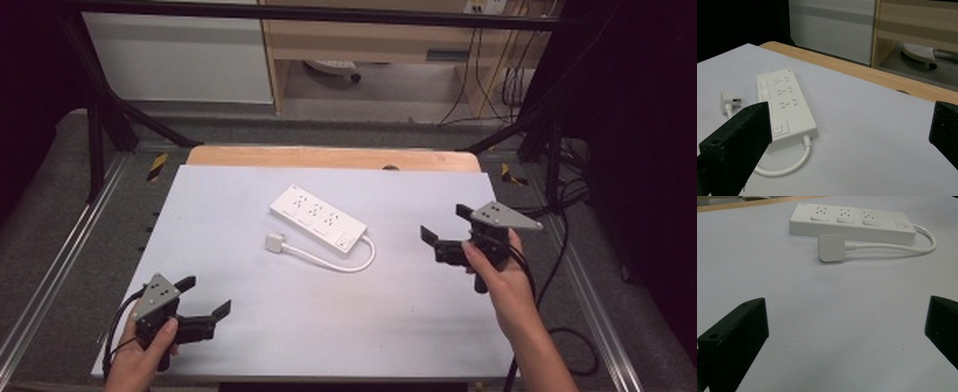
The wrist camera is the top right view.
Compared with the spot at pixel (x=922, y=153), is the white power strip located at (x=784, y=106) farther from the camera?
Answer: Yes.
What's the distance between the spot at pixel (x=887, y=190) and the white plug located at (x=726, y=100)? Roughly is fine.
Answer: Approximately 32cm.
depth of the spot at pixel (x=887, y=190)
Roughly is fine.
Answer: Approximately 23cm.
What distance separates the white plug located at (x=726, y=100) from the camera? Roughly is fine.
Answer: Approximately 36cm.
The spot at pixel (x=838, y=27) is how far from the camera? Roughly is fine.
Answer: Approximately 160cm.
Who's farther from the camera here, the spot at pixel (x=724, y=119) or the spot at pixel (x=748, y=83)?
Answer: The spot at pixel (x=748, y=83).
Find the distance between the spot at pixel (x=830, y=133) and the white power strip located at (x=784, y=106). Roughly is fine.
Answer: Approximately 10cm.
